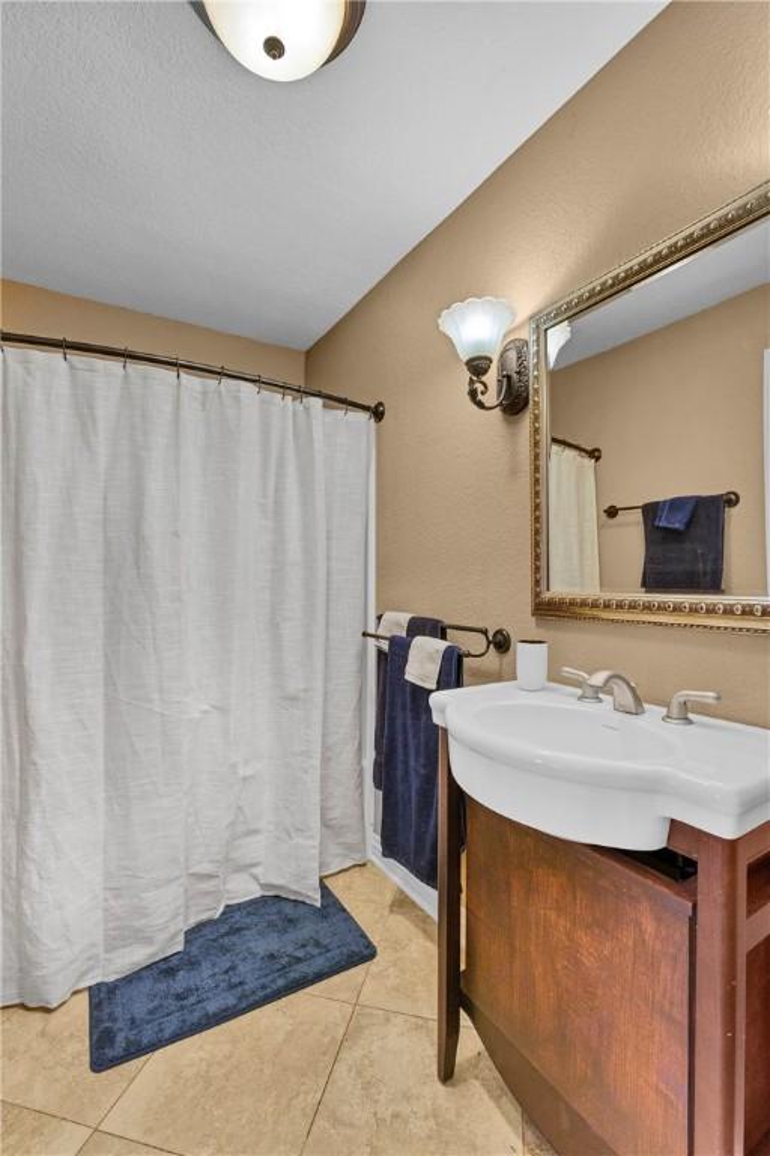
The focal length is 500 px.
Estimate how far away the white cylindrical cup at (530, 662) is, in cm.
124.6
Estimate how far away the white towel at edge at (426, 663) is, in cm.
153.4
